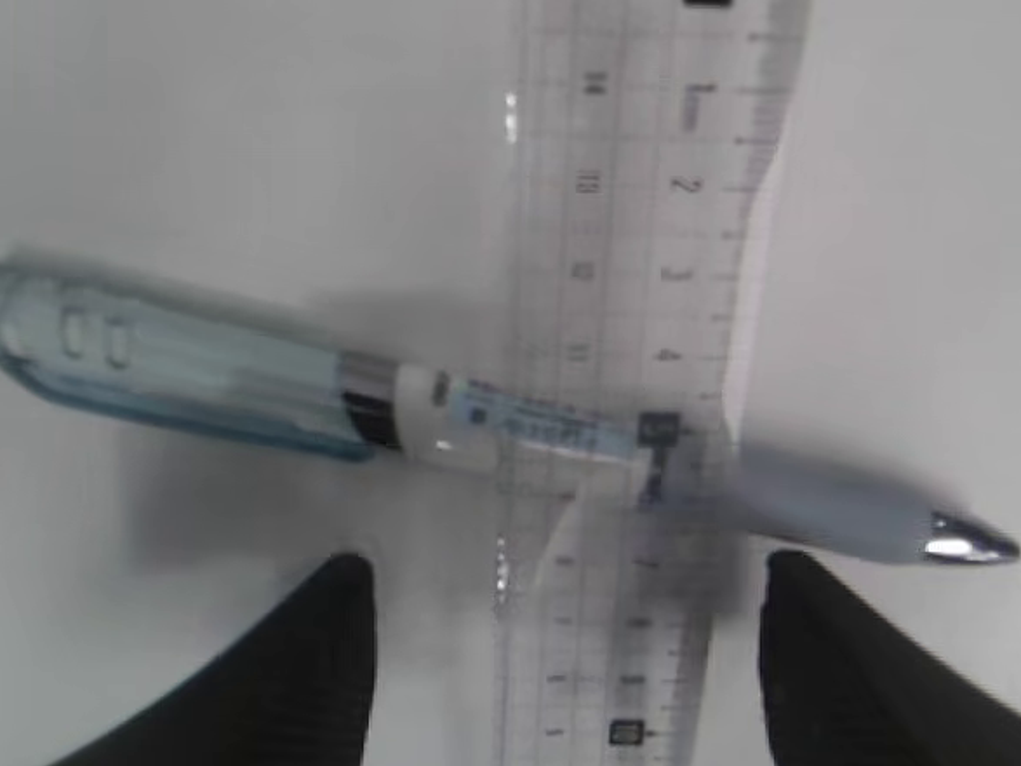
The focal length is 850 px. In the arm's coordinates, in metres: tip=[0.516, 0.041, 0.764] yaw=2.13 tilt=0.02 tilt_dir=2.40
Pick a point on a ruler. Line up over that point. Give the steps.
Ruler: at (640, 314)
Spot straight below the gripper: (571, 612)
Error right in the picture: about 0.008 m
Error up in the picture: about 0.043 m
Picture right, in the arm's axes = (cos(yaw), sin(yaw)) = (cos(2.13), sin(2.13)) = (-0.531, 0.848)
Picture up, in the arm's axes = (-sin(yaw), cos(yaw)) = (-0.848, -0.531)
Move = error right * picture right + error up * picture up = 0.008 * (-0.531, 0.848) + 0.043 * (-0.848, -0.531) = (-0.041, -0.016) m
New position = tip + move = (0.516, 0.041) + (-0.041, -0.016) = (0.475, 0.025) m
Length of the move = sqrt((-0.041)^2 + (-0.016)^2) = 0.044 m
Already lined up (within 0.02 m)? 0.044 >= 0.02, so no
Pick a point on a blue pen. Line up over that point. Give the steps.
Blue pen: at (399, 401)
Spot straight below the gripper: (571, 612)
Error right in the picture: about -0.021 m
Error up in the picture: about 0.034 m
Picture right, in the arm's axes = (cos(yaw), sin(yaw)) = (cos(2.13), sin(2.13)) = (-0.531, 0.848)
Picture up, in the arm's axes = (-sin(yaw), cos(yaw)) = (-0.848, -0.531)
Move = error right * picture right + error up * picture up = -0.021 * (-0.531, 0.848) + 0.034 * (-0.848, -0.531) = (-0.018, -0.036) m
New position = tip + move = (0.516, 0.041) + (-0.018, -0.036) = (0.498, 0.005) m
Length of the move = sqrt((-0.018)^2 + (-0.036)^2) = 0.040 m
Already lined up (within 0.02 m)? 0.040 >= 0.02, so no
